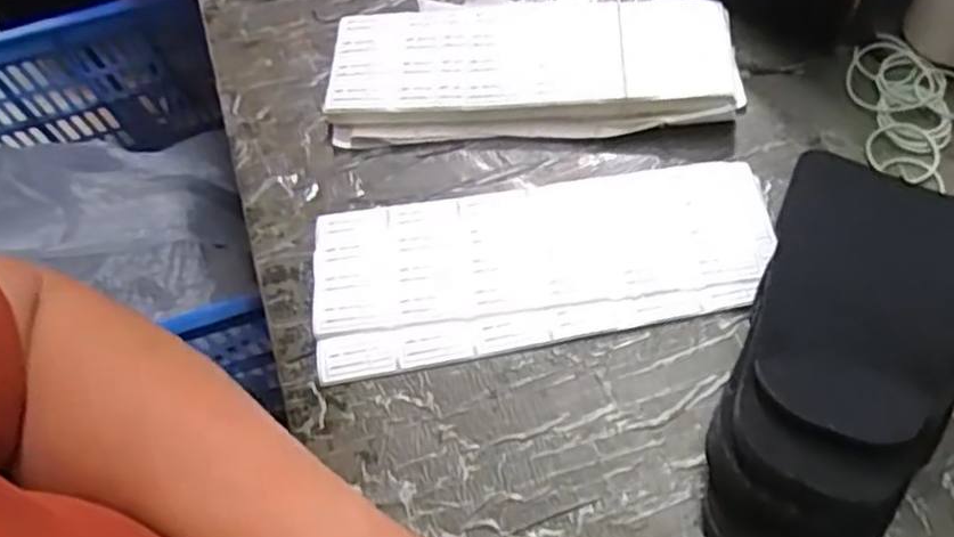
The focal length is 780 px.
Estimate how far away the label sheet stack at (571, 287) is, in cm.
45.5
